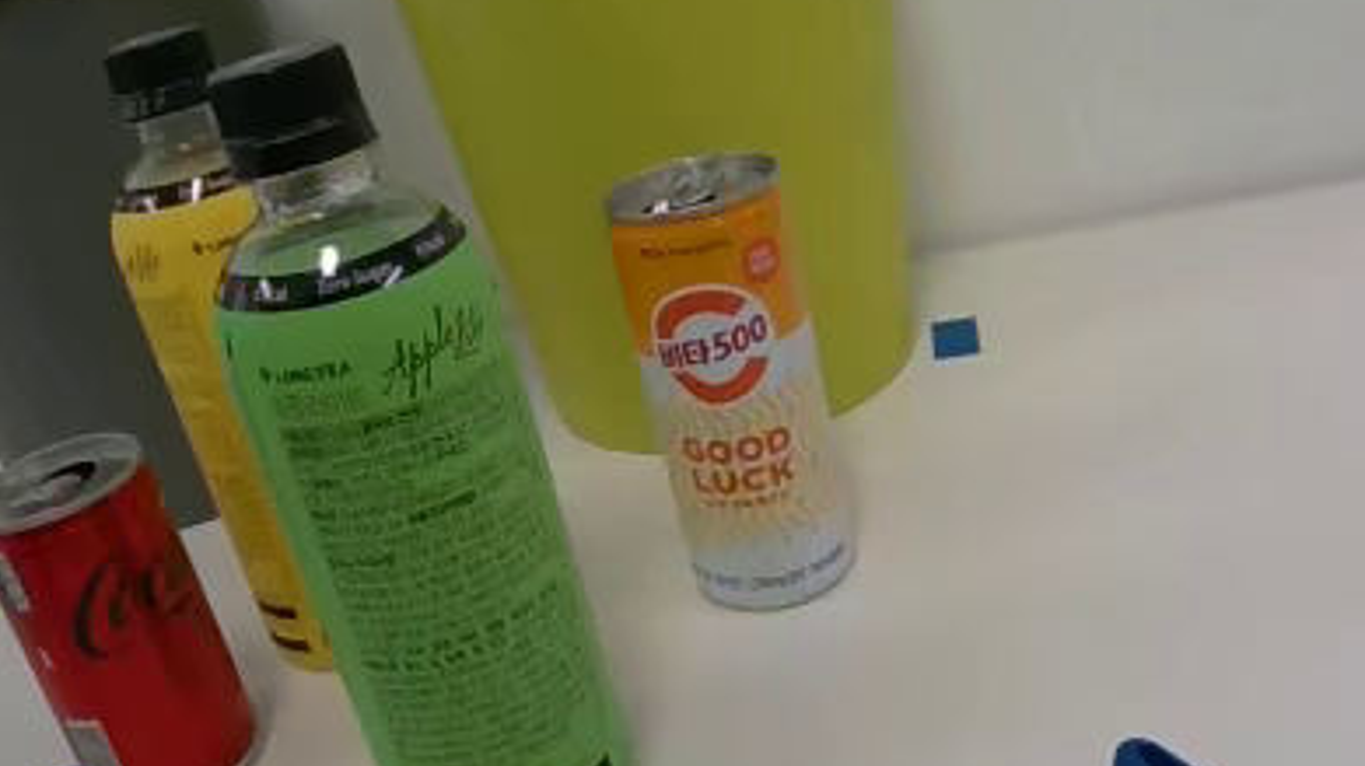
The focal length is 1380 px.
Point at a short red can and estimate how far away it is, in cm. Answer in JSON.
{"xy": [117, 624], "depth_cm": 38.0}
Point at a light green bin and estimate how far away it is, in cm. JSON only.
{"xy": [663, 85], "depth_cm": 46.7}
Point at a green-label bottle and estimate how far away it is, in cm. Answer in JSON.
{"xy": [421, 519], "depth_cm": 29.4}
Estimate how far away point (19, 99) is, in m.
0.496
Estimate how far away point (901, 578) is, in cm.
42.9
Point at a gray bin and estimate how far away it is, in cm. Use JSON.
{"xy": [15, 148], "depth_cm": 50.4}
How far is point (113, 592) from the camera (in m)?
0.378
